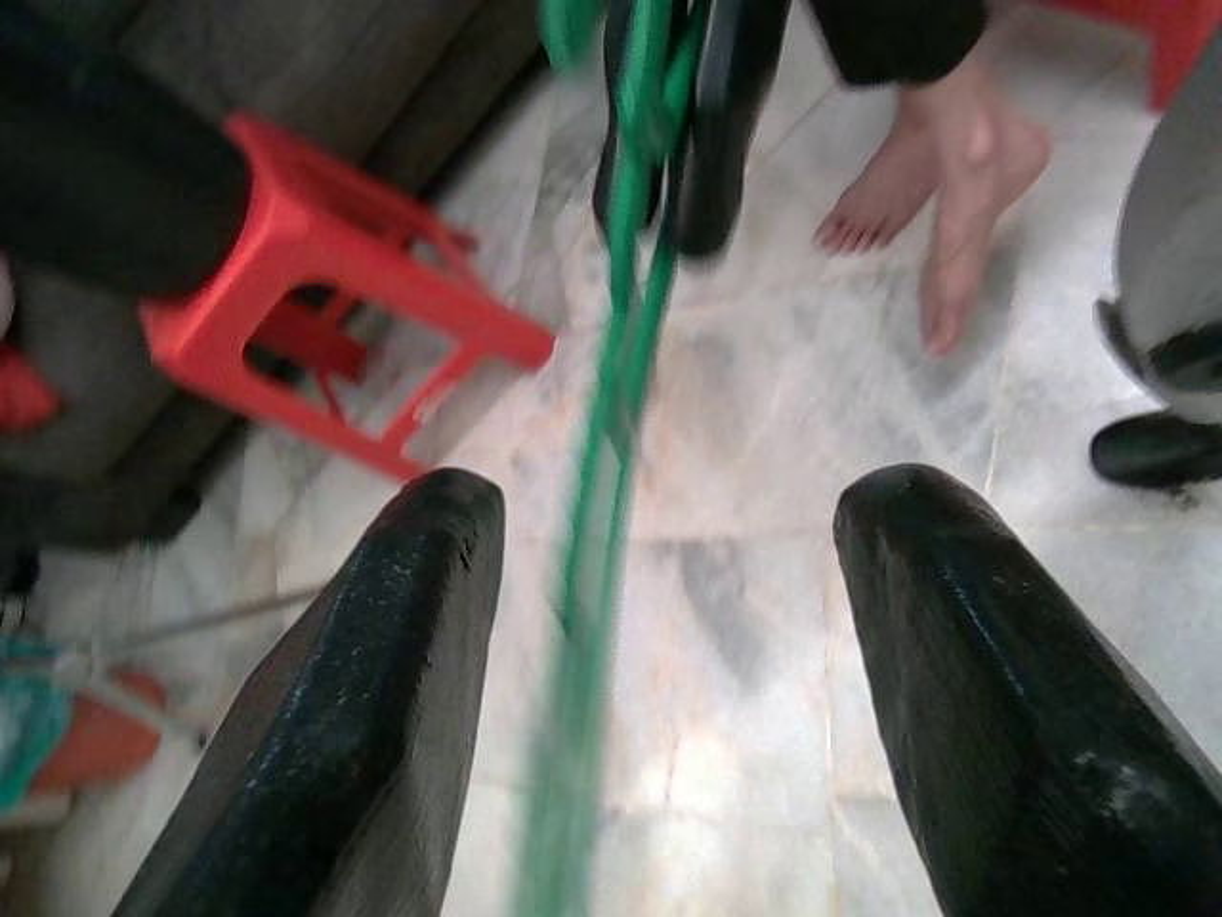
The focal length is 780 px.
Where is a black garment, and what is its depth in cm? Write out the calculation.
Position in the image: (854, 33)
Edges: (827, 42), (974, 42)
Apparent size = 974 - 827 = 147 px
Actual size ≈ 13.8 cm
Depth = focal length · actual size / apparent size = 780 · 13.8 / 147 = 73.2 cm
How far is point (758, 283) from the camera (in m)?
1.016
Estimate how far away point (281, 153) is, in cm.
97.6
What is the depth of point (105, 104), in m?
0.822
